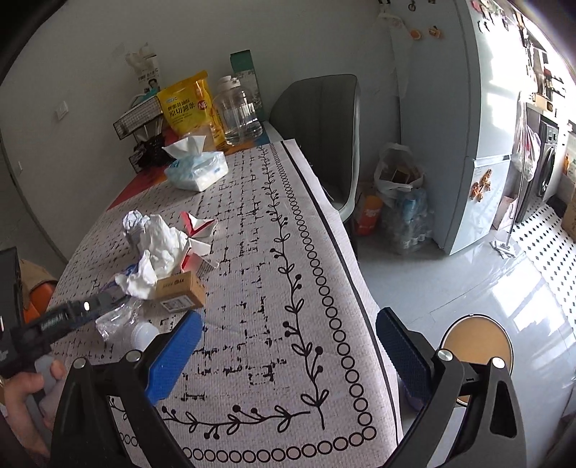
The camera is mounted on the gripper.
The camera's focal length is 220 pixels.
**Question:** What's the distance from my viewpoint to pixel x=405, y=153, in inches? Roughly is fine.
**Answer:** 39 inches

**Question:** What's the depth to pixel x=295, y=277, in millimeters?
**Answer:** 219 millimeters

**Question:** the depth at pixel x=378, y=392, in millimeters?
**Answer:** 126 millimeters

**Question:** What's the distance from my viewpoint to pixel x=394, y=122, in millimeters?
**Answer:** 991 millimeters

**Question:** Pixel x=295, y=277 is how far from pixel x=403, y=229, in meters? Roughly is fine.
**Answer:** 0.99 meters

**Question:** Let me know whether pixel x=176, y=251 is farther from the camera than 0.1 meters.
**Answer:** yep

